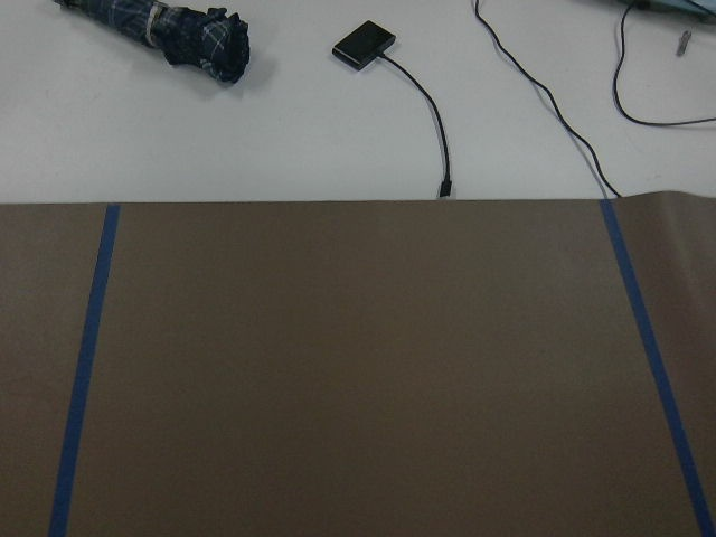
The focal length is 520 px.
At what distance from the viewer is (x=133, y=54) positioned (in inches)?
25.23

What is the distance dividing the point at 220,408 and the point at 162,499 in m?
0.06

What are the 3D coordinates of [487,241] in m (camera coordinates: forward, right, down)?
(0.430, 0.107, -0.024)

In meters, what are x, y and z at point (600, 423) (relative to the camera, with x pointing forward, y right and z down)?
(0.357, 0.166, 0.105)

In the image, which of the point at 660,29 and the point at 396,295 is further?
the point at 660,29

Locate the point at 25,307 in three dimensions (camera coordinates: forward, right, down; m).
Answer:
(0.381, -0.245, 0.027)

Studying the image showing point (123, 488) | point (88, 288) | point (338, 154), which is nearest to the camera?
point (123, 488)

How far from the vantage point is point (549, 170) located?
0.61m

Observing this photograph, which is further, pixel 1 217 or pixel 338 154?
pixel 338 154

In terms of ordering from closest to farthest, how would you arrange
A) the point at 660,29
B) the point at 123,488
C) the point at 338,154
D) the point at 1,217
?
the point at 123,488, the point at 1,217, the point at 338,154, the point at 660,29

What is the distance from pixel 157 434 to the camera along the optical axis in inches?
13.38

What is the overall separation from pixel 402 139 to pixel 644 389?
0.38m

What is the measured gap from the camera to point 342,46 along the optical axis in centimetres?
67.2

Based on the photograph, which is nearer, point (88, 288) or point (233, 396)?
point (233, 396)

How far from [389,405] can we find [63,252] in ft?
0.91

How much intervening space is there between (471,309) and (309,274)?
0.13m

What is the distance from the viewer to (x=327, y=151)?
610 mm

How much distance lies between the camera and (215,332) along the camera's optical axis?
0.38 m

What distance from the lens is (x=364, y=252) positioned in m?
0.42

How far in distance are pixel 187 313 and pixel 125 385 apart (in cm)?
6.4

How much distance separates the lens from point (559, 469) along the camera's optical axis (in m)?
0.34

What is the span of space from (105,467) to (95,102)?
0.43 metres

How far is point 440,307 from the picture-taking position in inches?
15.61
